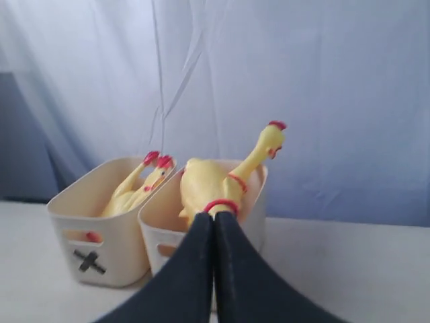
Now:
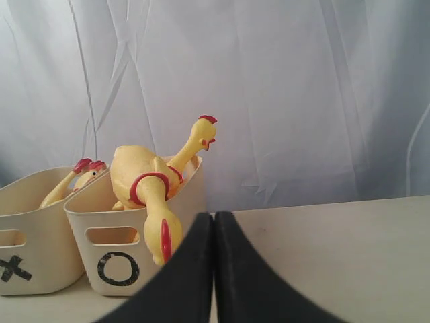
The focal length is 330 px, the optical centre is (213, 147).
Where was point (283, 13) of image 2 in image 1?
[376, 12]
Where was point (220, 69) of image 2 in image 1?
[295, 69]
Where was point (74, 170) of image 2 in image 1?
[144, 162]
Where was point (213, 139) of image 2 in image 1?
[281, 147]
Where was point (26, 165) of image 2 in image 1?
[98, 143]
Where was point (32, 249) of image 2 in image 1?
[108, 248]
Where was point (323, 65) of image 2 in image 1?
[414, 74]
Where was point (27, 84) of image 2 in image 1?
[101, 69]
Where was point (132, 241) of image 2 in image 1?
hidden
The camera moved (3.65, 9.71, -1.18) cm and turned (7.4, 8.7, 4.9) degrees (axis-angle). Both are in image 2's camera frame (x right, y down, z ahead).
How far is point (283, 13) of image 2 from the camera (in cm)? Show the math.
In image 1: (376, 12)
Lens distortion: small
Corrected for the turn = (376, 12) rotated by (-7.4, -8.7, -4.9) degrees = (303, 56)
Parallax in y = 56 − 13 = 43 px
Pixels from centre = 56 − 147 = -91 px
Depth = (focal length × move down − pixels from centre × move ahead) / parallax = (330 × 9.71 − (-91) × (-1.18)) / 43 = (3204.3 − 107.38) / 43 = 3096.92 / 43 = 72.0 cm
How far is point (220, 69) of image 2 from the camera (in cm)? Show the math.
In image 1: (295, 69)
Lens distortion: small
Corrected for the turn = (295, 69) rotated by (-7.4, -8.7, -4.9) degrees = (237, 110)
Parallax in y = 110 − 69 = 41 px
Pixels from centre = 110 − 147 = -37 px
Depth = (focal length × move down − pixels from centre × move ahead) / parallax = (330 × 9.71 − (-37) × (-1.18)) / 41 = (3204.3 − 43.66) / 41 = 3160.64 / 41 = 77.1 cm
